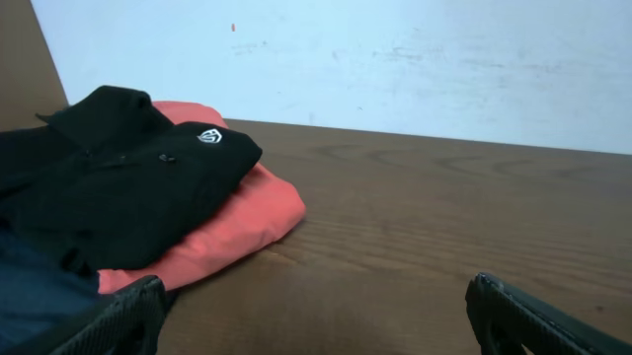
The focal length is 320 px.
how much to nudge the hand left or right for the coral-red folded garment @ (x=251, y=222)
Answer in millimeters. Approximately 64 millimeters to the left.
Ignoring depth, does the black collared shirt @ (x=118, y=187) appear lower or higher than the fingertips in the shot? The black collared shirt @ (x=118, y=187) is higher in the shot.
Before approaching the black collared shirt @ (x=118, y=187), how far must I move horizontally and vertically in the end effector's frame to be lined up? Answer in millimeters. You'd move 153 millimeters to the left and 42 millimeters down.
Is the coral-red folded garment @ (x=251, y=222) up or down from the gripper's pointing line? Move the gripper down.
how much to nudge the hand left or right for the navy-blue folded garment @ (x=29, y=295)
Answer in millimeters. Approximately 200 millimeters to the left.
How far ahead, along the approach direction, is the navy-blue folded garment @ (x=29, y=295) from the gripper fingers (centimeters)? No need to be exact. Roughly 9 centimeters ahead of the tips.
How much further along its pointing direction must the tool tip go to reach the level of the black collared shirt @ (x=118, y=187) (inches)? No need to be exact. 6 inches along the approach axis.
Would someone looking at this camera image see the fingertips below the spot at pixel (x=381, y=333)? No.
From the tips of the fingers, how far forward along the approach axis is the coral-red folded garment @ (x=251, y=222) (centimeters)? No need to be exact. I'd say 19 centimeters.
